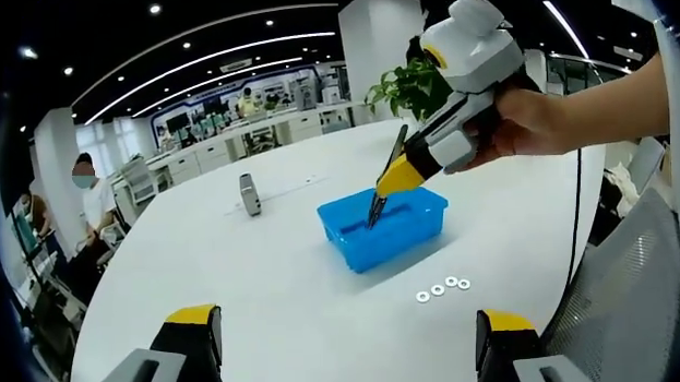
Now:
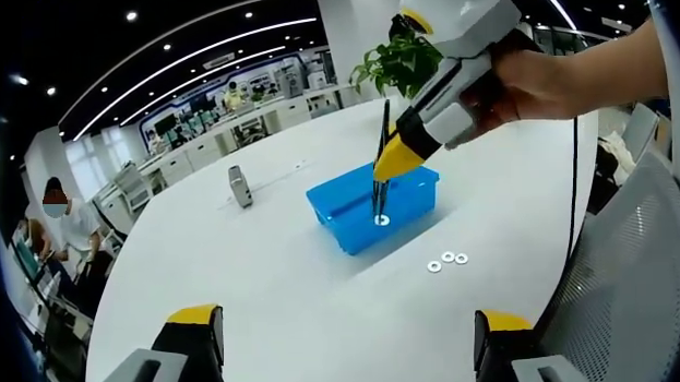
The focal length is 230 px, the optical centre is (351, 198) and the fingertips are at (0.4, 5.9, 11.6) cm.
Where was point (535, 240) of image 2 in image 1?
[536, 267]
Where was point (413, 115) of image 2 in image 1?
[419, 139]
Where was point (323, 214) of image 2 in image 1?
[332, 230]
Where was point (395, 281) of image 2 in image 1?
[399, 301]
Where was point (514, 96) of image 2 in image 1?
[512, 131]
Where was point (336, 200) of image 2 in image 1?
[346, 218]
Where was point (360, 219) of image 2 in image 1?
[368, 239]
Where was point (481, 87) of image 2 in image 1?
[483, 120]
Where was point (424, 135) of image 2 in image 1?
[428, 158]
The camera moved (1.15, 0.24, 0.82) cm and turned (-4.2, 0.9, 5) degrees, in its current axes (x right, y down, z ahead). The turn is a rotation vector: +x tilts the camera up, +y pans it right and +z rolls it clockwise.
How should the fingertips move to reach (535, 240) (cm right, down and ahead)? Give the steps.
Match in image 1: (536, 267)
Lens distortion: too large to triangulate
Depth: about 22.5 cm
Right of the camera: about 24.0 cm
Down from the camera: about 5.5 cm
Offset = (right, down, depth) - fingertips = (24.0, 5.5, 22.5) - (0.4, 5.9, 11.6) = (23.6, -0.4, 10.9) cm
Would closing now pinch that exact spot? no
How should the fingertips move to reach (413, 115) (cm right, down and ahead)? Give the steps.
Match in image 1: (419, 139)
Lens distortion: too large to triangulate
Depth: about 18.2 cm
Right of the camera: about 5.3 cm
Down from the camera: about -7.1 cm
Offset = (right, down, depth) - fingertips = (5.3, -7.1, 18.2) - (0.4, 5.9, 11.6) = (4.9, -13.0, 6.6) cm
Would closing now pinch that exact spot? no
